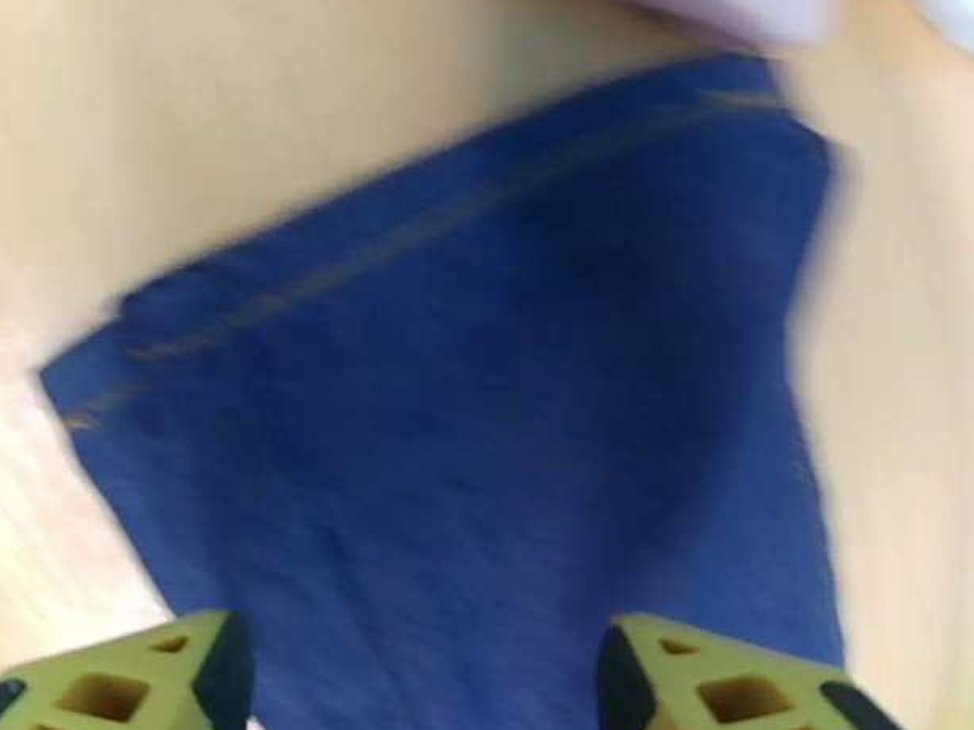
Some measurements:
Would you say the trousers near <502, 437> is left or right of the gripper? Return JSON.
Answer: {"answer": "right"}
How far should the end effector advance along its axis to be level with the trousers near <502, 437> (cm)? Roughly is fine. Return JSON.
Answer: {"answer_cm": 6}
